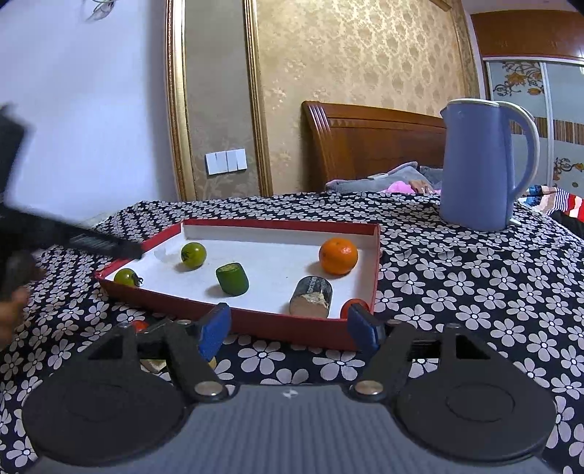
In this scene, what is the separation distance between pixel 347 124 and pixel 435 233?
1090 mm

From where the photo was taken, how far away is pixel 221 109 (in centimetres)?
101.6

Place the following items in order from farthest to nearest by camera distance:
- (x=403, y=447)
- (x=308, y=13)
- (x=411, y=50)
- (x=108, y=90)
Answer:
(x=411, y=50) → (x=308, y=13) → (x=108, y=90) → (x=403, y=447)

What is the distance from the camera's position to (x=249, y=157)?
3.721 feet

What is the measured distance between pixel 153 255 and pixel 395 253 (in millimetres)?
343

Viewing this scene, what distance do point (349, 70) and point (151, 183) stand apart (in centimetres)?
121.6

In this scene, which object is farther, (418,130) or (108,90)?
(418,130)

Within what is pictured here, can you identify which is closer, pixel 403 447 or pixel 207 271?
pixel 403 447

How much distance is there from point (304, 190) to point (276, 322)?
1.204 m

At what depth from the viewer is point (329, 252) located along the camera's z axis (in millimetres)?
290

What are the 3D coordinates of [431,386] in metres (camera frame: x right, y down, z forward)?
(0.033, 0.034, 0.052)

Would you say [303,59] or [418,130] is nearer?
[303,59]

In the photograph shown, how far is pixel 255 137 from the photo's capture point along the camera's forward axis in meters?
1.121

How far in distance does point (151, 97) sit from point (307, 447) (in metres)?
1.242

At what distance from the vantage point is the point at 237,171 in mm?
1124

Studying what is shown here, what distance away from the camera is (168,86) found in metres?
0.870

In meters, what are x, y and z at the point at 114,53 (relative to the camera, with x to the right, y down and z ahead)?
(-0.741, -0.804, 0.761)

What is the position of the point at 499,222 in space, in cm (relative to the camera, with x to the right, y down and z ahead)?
(36.9, -3.5, 37.4)

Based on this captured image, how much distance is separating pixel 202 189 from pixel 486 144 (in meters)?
0.998

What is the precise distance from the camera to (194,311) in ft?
0.741

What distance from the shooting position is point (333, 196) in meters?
0.638

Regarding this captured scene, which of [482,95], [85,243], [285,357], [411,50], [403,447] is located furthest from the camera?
[482,95]

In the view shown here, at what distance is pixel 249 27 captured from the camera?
3.055 ft
